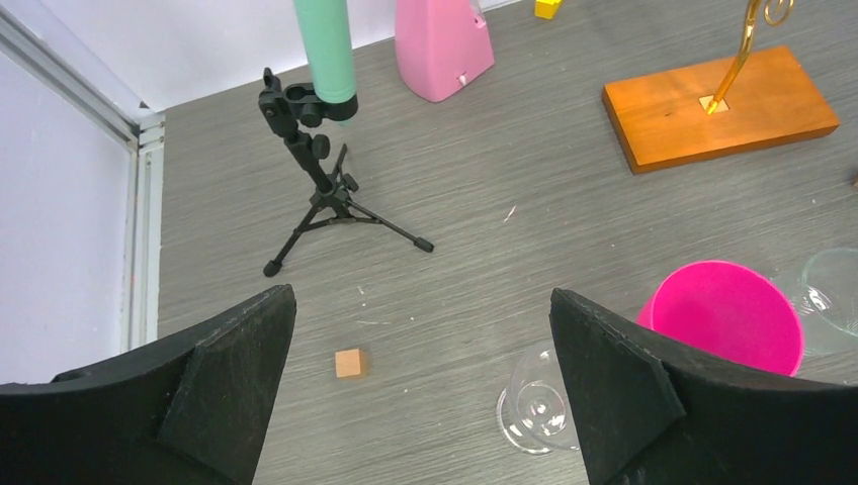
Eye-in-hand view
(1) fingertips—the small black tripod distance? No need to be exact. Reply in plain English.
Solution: The distance from the fingertips to the small black tripod is 10 inches.
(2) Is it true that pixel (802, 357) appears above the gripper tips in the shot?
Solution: No.
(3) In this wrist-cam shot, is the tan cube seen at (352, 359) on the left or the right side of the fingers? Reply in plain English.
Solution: With the gripper as reference, the tan cube seen at (352, 359) sits to the left.
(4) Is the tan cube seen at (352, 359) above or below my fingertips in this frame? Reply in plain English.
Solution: In the frame, the tan cube seen at (352, 359) is below the fingertips.
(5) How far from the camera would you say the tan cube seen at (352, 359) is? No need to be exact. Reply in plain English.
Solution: The tan cube seen at (352, 359) lies at roughly 17 inches from the camera.
